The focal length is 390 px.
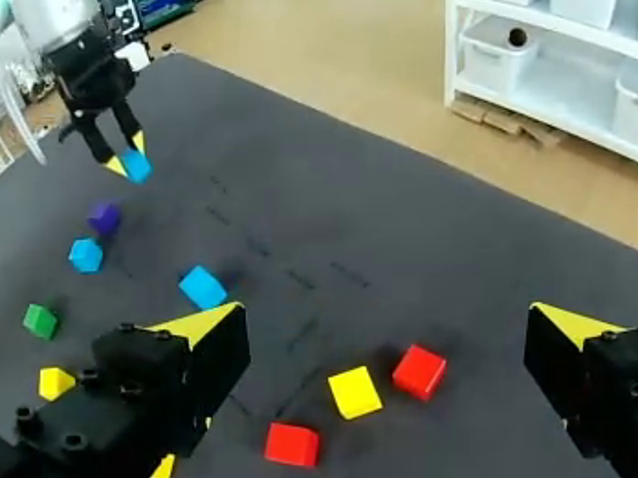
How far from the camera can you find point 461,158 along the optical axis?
4.658ft

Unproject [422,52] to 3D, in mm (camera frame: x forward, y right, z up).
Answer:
(1970, 567, 1065)

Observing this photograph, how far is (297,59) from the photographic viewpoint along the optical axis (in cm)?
213.3

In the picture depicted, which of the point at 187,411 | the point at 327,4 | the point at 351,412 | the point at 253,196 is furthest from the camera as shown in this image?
the point at 327,4

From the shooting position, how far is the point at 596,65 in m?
1.313

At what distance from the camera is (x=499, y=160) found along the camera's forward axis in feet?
4.496

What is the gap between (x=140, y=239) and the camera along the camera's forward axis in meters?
0.461

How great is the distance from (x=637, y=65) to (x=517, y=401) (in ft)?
4.913

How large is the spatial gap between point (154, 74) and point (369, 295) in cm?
71.1

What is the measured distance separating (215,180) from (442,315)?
0.331m

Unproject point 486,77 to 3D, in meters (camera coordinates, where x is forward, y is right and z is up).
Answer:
(1.393, 0.682, 0.663)

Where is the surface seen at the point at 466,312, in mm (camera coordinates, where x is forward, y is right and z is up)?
(322, 127, -68)

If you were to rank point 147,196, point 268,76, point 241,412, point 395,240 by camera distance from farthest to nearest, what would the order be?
point 268,76, point 147,196, point 395,240, point 241,412

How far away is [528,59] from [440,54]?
704mm

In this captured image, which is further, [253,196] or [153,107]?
[153,107]

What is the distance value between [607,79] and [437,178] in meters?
1.584

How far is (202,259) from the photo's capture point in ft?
1.381

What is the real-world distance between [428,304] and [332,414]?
129mm

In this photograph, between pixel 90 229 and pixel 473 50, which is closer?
pixel 90 229

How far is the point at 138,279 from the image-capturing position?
42.1 centimetres

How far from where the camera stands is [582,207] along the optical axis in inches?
45.11

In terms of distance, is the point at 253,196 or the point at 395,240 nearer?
the point at 395,240

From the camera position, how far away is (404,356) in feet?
1.024
